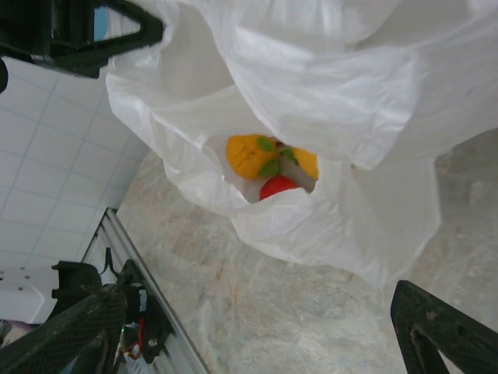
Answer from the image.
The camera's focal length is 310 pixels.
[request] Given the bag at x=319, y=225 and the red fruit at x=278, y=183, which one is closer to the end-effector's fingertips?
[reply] the bag
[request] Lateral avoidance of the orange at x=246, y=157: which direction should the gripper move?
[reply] right
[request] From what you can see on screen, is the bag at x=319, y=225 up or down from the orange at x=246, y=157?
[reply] down
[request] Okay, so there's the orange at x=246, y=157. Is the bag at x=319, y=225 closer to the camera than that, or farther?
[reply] closer
